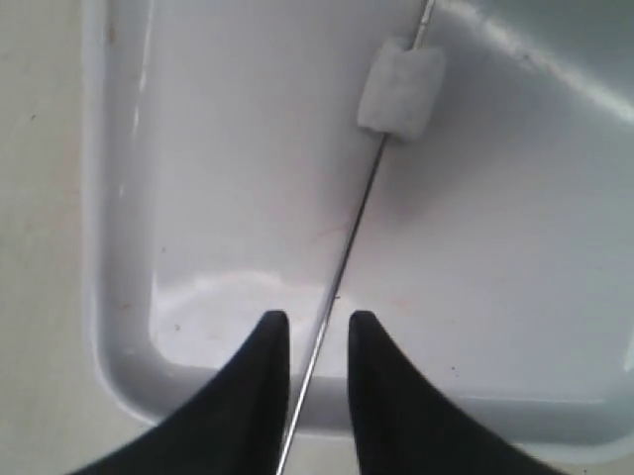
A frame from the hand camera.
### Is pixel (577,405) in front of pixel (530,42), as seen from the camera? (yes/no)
no

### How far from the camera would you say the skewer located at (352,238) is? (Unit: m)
It's about 0.156 meters away.

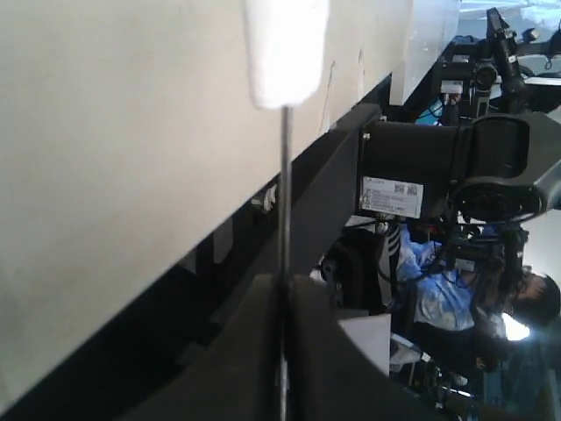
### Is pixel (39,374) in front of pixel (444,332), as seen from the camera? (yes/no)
yes

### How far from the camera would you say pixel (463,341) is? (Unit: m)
It's about 1.743 meters away.

